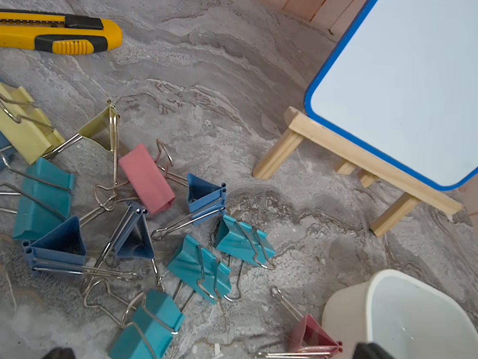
- The storage box at pixel (406, 329) is the goal: which vertical direction on screen gets the yellow-and-black utility knife at pixel (16, 31) there? Format: JSON
- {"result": "down"}
- In terms of the image's left and right, which way does the yellow-and-black utility knife at pixel (16, 31) go to reach the storage box at pixel (406, 329)? Format: JSON
- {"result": "right"}
